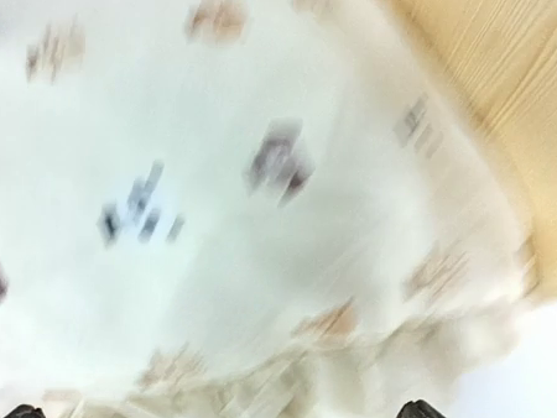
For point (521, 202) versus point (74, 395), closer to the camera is point (74, 395).
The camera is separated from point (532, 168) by 23.9 cm.
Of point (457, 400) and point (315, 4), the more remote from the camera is point (457, 400).
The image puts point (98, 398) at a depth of 17.5 cm.
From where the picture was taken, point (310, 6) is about 22.8 cm away.
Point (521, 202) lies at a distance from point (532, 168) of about 2.8 cm.
